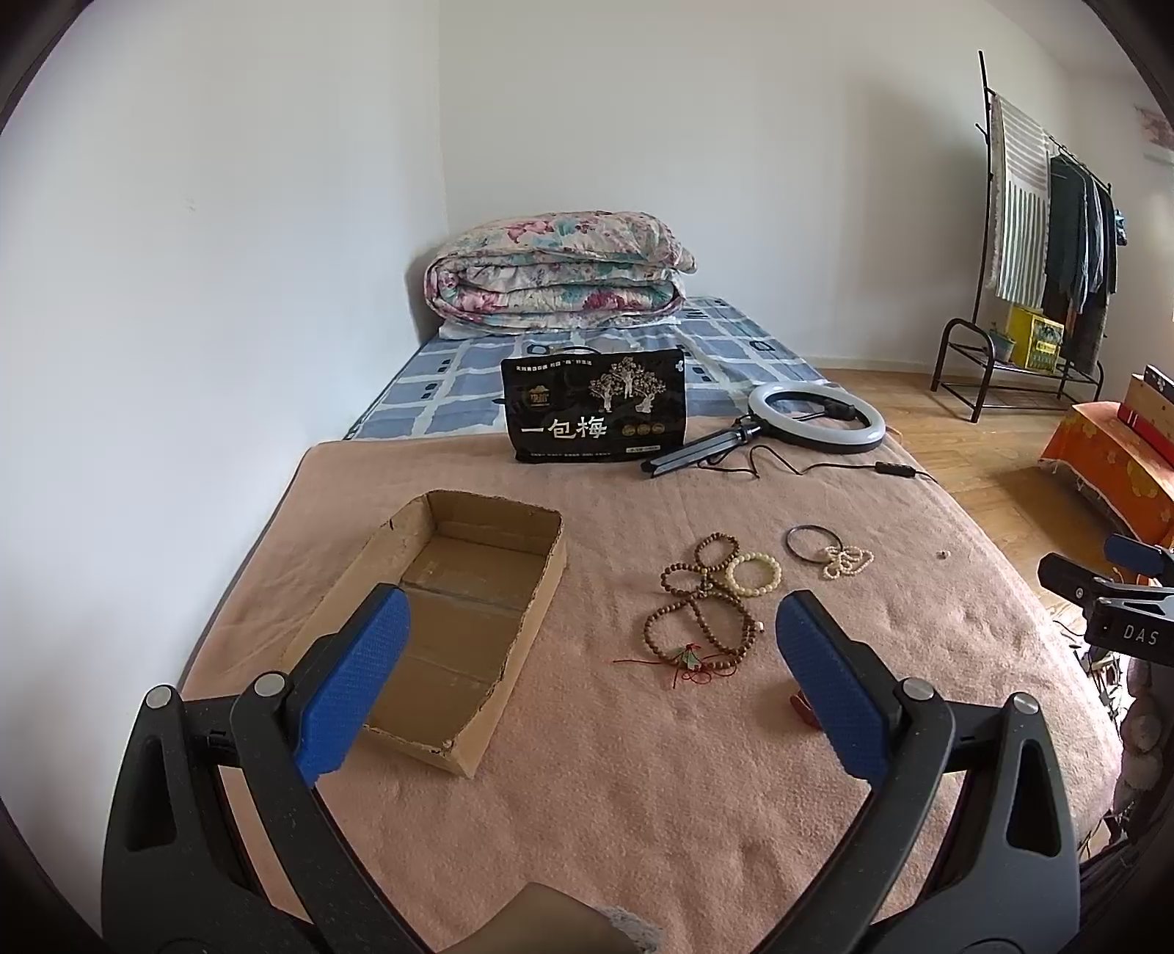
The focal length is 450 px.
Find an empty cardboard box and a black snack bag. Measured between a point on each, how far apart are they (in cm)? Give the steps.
Empty cardboard box: at (447, 610), depth ≈ 39.9 cm
Black snack bag: at (595, 406), depth ≈ 58.6 cm
Offset across the image ≈ 25.6 cm
Depth offset = 58.6 - 39.9 = 18.7 cm
Straight-line distance = √(offset across the image² + depth offset²) = √(25.6² + 18.7²) = 31.7 cm
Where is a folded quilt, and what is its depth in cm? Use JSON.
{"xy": [557, 268], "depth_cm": 114.6}
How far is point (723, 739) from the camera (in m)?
0.28
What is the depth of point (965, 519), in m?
0.47
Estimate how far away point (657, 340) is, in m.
1.14
